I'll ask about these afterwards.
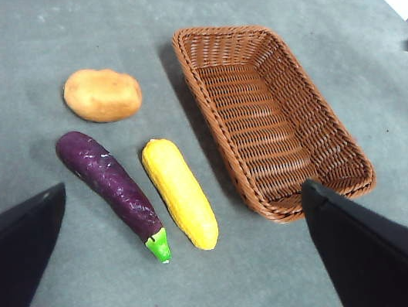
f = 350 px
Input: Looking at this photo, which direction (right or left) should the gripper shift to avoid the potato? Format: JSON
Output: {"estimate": "right"}
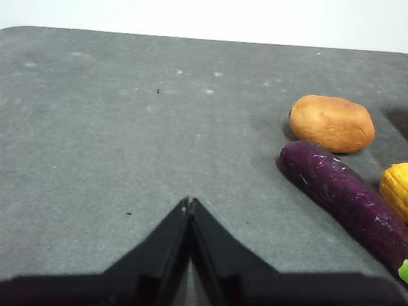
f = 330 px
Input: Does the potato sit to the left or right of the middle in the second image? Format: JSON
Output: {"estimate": "right"}
